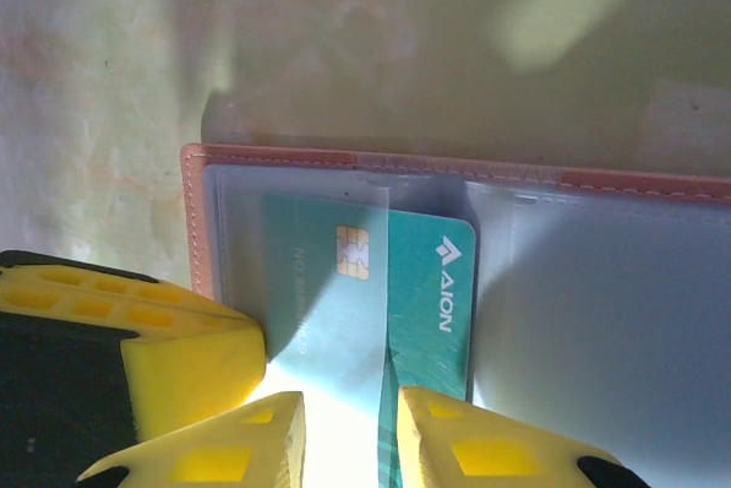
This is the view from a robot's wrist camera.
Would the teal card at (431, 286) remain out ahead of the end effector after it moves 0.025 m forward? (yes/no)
no

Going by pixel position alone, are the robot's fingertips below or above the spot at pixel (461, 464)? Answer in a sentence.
The robot's fingertips appear above the spot at pixel (461, 464) in the camera image.

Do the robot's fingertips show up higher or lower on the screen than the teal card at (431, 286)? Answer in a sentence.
In the image, the robot's fingertips appear lower than the teal card at (431, 286).

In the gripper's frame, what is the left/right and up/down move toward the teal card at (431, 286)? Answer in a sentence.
Translate 0.016 m right and 0.022 m up.

